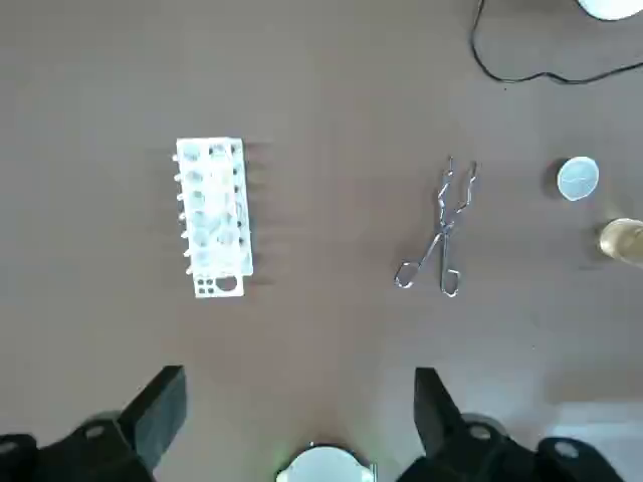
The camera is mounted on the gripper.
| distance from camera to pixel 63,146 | 59.6 centimeters |
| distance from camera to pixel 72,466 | 8.5 centimeters |
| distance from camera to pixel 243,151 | 60.6 centimeters |
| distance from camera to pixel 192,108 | 58.8 centimeters |
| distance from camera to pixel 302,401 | 72.4 centimeters |
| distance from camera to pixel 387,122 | 60.0 centimeters |
